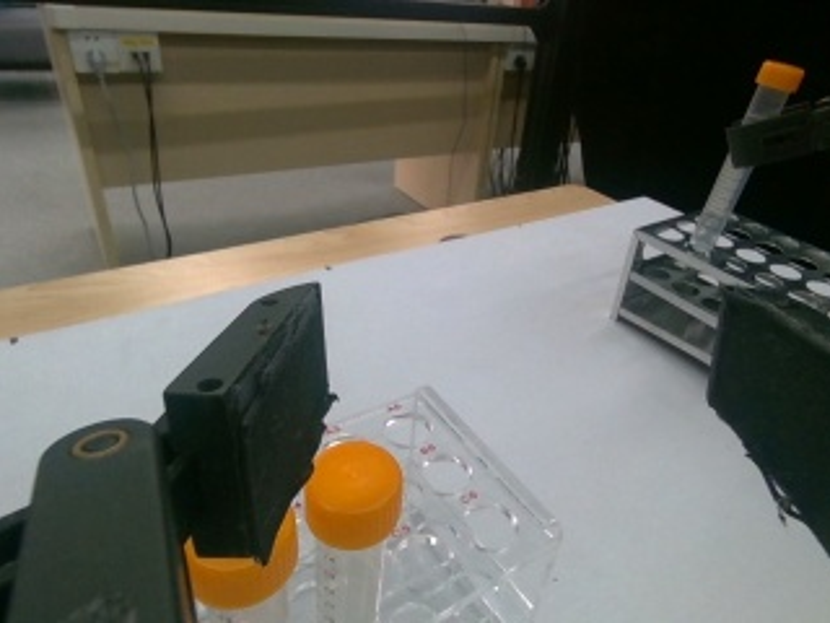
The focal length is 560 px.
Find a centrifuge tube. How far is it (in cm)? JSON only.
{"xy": [356, 484], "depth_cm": 11.6}
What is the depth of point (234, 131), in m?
1.429
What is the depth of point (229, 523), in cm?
7.1
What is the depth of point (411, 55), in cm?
157.0
